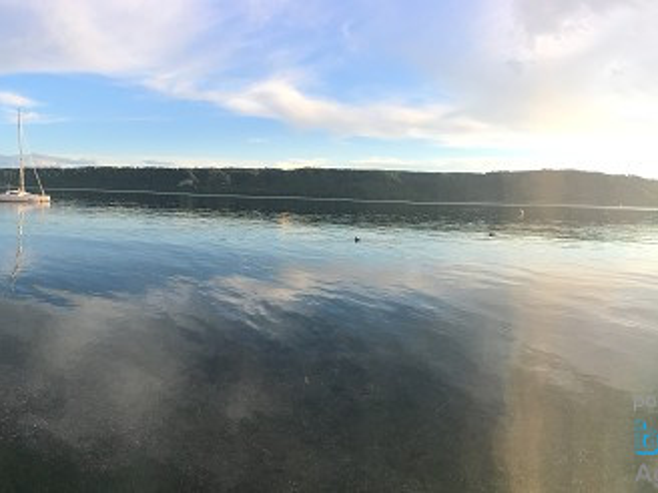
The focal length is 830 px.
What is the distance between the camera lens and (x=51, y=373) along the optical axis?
62.6ft

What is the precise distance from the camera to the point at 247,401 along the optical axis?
53.4 ft

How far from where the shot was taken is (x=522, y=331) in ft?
76.3

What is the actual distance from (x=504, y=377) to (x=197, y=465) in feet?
25.0

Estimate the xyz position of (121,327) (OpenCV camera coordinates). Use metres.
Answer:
(-5.55, 2.31, 25.04)

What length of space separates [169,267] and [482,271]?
15577 mm

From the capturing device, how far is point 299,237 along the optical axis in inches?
2728

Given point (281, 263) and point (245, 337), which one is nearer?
point (245, 337)

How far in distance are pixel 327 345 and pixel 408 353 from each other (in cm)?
230

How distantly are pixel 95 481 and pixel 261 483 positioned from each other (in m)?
2.28

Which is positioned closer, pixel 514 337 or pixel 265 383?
pixel 265 383

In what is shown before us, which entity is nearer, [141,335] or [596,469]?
[596,469]

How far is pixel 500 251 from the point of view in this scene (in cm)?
5591

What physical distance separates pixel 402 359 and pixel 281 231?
5873 cm

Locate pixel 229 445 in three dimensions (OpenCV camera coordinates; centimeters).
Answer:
(-141, 316, 1359)

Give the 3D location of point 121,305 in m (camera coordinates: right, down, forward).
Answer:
(-6.61, 2.01, 29.83)

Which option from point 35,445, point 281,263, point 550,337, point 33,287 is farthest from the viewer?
point 281,263

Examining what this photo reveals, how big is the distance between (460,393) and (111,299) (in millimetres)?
18064

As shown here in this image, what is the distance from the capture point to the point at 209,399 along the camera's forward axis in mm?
16507

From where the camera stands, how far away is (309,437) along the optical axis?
45.7 ft

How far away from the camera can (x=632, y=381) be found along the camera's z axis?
16773mm

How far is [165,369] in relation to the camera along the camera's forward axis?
63.6 feet

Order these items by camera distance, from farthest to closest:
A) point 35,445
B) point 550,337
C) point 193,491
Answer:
point 550,337 > point 35,445 > point 193,491
